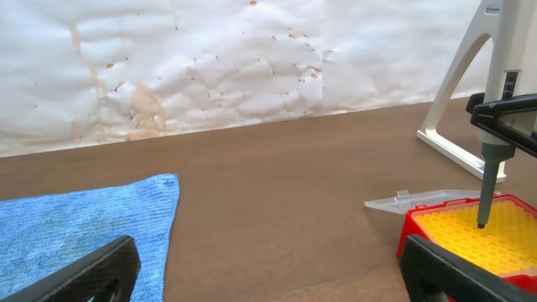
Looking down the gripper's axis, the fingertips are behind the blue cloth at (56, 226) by 19 centimetres.
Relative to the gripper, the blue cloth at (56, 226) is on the left.
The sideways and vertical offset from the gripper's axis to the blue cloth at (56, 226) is 29 centimetres to the left and 17 centimetres down.
